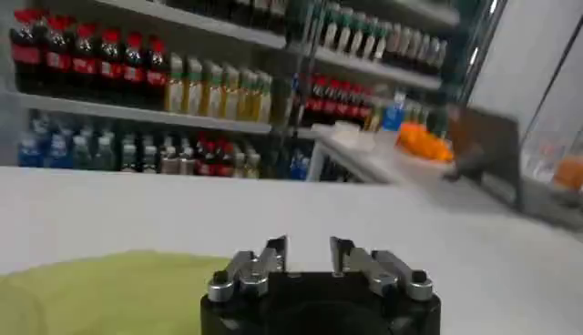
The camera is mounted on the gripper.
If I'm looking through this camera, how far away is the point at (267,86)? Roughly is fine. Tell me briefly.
126 cm.
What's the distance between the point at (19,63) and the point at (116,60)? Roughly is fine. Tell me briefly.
Somewhere around 26 cm.
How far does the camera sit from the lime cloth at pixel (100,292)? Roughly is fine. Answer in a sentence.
The lime cloth at pixel (100,292) sits about 26 cm away.
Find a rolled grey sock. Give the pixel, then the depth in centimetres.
I can't spot any rolled grey sock.
